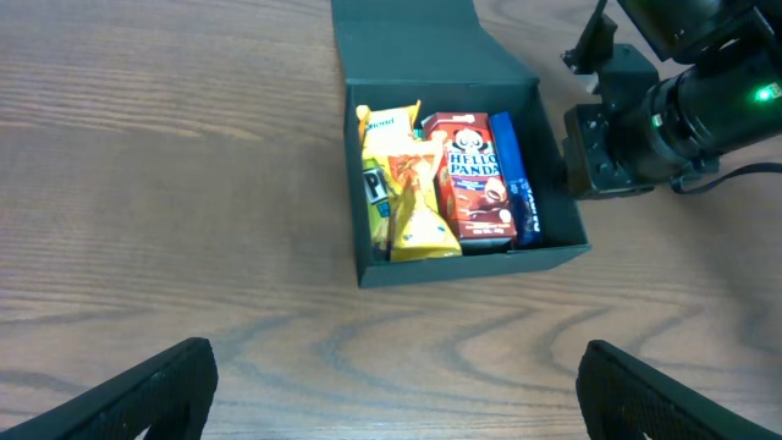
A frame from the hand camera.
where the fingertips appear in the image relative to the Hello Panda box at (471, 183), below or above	below
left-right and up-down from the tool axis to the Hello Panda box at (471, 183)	7.5 centimeters right / 6.6 centimeters down
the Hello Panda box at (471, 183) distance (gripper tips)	30.8 centimeters
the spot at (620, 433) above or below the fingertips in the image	below
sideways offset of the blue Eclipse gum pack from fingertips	11.8 centimeters right
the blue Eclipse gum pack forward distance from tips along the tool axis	32.8 centimeters
